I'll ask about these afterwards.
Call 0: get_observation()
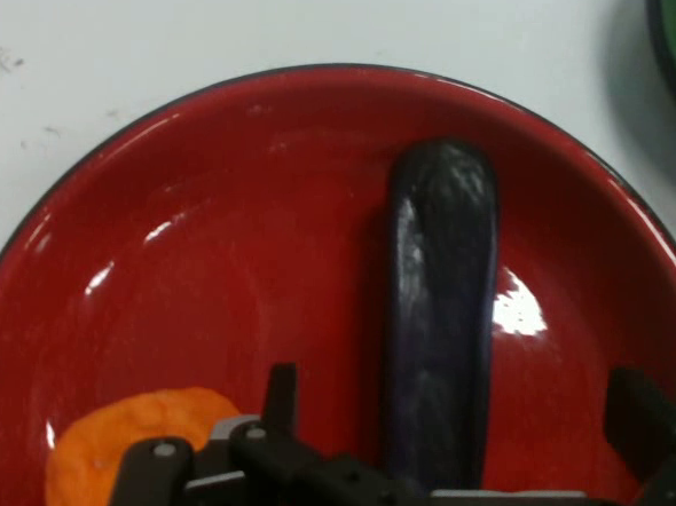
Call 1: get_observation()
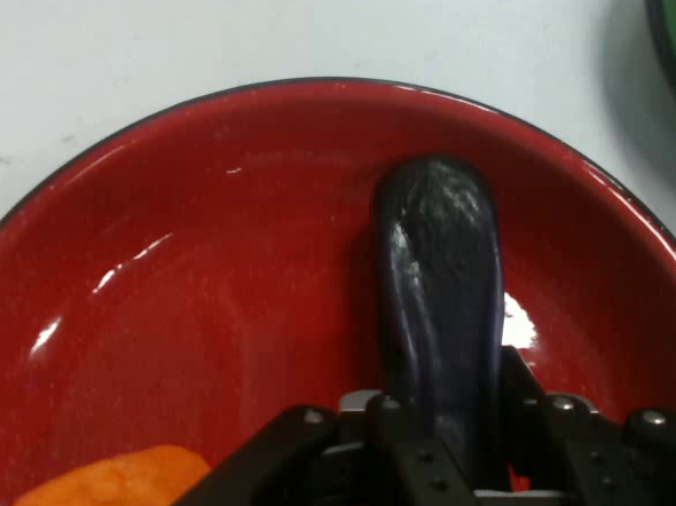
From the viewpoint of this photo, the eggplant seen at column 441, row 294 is 19.3 centimetres away.
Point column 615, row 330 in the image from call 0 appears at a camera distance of 24.1 centimetres.
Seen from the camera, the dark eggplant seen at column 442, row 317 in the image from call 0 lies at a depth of 21.6 centimetres.
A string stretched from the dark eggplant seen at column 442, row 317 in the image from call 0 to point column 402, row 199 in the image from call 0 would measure 4.2 centimetres.
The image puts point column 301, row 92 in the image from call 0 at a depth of 25.9 centimetres.
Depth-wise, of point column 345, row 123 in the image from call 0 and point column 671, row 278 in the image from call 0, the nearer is point column 671, row 278 in the image from call 0.
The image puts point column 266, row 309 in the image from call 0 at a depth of 25.9 centimetres.
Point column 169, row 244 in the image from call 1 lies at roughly 24.5 centimetres from the camera.
